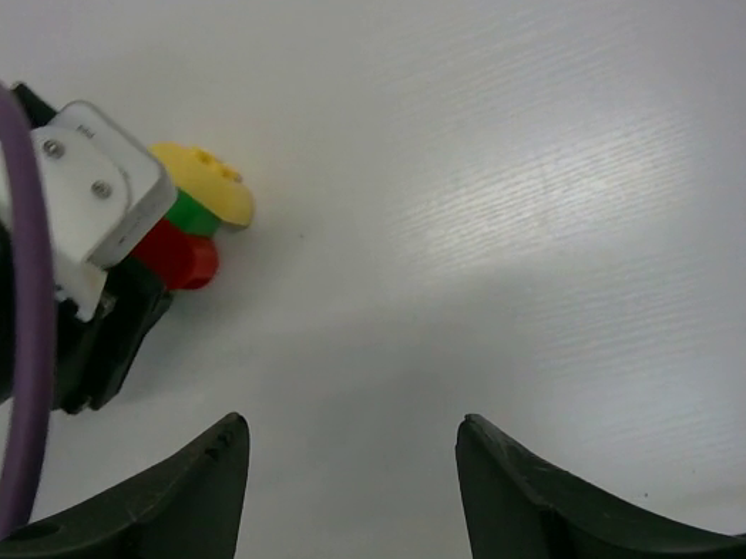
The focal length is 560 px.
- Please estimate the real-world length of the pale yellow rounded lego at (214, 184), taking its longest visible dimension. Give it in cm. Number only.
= 6.4
